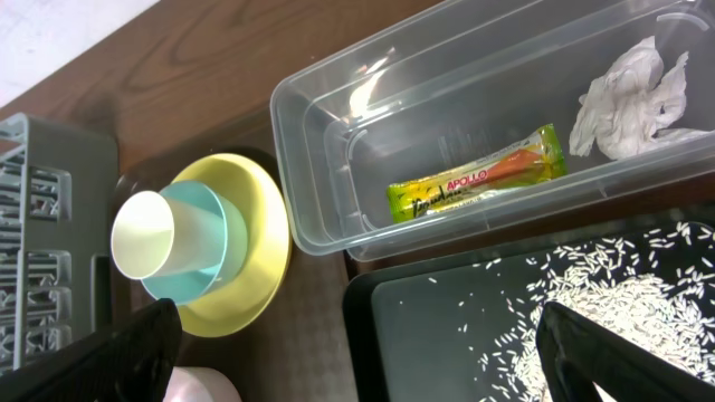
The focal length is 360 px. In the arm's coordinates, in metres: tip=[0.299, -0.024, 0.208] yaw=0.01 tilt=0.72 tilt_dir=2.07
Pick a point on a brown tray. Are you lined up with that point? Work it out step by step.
Brown tray: pixel (284, 359)
Where the gripper would land if lowered straight down: (459, 292)
Offset right in the image ≈ -0.160 m
Offset up in the image ≈ -0.064 m
Image right, in the arm's axes = (cos(yaw), sin(yaw)) = (cos(0.01), sin(0.01)) = (1.000, 0.010)
Image up, in the arm's axes = (-sin(yaw), cos(yaw)) = (-0.010, 1.000)
Move = offset right * image right + offset up * image up = -0.160 * (1.000, 0.010) + (-0.064) * (-0.010, 1.000) = (-0.159, -0.066) m
New position = tip + move = (0.299, -0.024) + (-0.159, -0.066) = (0.140, -0.090) m
Distance to move = sqrt((-0.159)^2 + (-0.066)^2) = 0.172 m
Lined up (within 0.02 m)? 0.172 >= 0.02, so no
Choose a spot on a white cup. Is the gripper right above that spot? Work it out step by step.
White cup: pixel (168, 233)
Where the gripper would land if lowered straight down: (459, 292)
Offset right in the image ≈ -0.236 m
Offset up in the image ≈ 0.047 m
Image right, in the arm's axes = (cos(yaw), sin(yaw)) = (cos(0.01), sin(0.01)) = (1.000, 0.010)
Image up, in the arm's axes = (-sin(yaw), cos(yaw)) = (-0.010, 1.000)
Move = offset right * image right + offset up * image up = -0.236 * (1.000, 0.010) + 0.047 * (-0.010, 1.000) = (-0.236, 0.045) m
New position = tip + move = (0.299, -0.024) + (-0.236, 0.045) = (0.063, 0.021) m
Distance to move = sqrt((-0.236)^2 + 0.045^2) = 0.240 m
Lined up (within 0.02 m)? 0.240 >= 0.02, so no
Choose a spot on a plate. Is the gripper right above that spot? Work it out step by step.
Plate: pixel (225, 310)
Where the gripper would land if lowered straight down: (459, 292)
Offset right in the image ≈ -0.228 m
Offset up in the image ≈ -0.024 m
Image right, in the arm's axes = (cos(yaw), sin(yaw)) = (cos(0.01), sin(0.01)) = (1.000, 0.010)
Image up, in the arm's axes = (-sin(yaw), cos(yaw)) = (-0.010, 1.000)
Move = offset right * image right + offset up * image up = -0.228 * (1.000, 0.010) + (-0.024) * (-0.010, 1.000) = (-0.228, -0.026) m
New position = tip + move = (0.299, -0.024) + (-0.228, -0.026) = (0.071, -0.050) m
Distance to move = sqrt((-0.228)^2 + (-0.026)^2) = 0.229 m
Lined up (within 0.02 m)? 0.229 >= 0.02, so no
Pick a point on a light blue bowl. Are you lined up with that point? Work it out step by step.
Light blue bowl: pixel (184, 286)
Where the gripper would land if lowered straight down: (459, 292)
Offset right in the image ≈ -0.257 m
Offset up in the image ≈ 0.001 m
Image right, in the arm's axes = (cos(yaw), sin(yaw)) = (cos(0.01), sin(0.01)) = (1.000, 0.010)
Image up, in the arm's axes = (-sin(yaw), cos(yaw)) = (-0.010, 1.000)
Move = offset right * image right + offset up * image up = -0.257 * (1.000, 0.010) + 0.001 * (-0.010, 1.000) = (-0.257, -0.002) m
New position = tip + move = (0.299, -0.024) + (-0.257, -0.002) = (0.042, -0.026) m
Distance to move = sqrt((-0.257)^2 + (-0.002)^2) = 0.257 m
Lined up (within 0.02 m)? 0.257 >= 0.02, so no
